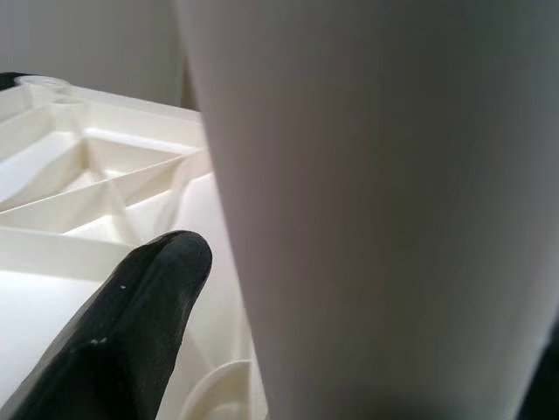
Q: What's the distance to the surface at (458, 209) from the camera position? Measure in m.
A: 0.048 m.
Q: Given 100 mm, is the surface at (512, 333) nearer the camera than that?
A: Yep.
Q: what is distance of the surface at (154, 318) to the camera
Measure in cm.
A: 6.4 cm.
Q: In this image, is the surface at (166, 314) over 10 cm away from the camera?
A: Nope.
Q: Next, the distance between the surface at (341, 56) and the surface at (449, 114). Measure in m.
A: 0.015 m.
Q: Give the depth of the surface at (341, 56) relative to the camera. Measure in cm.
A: 4.2 cm.
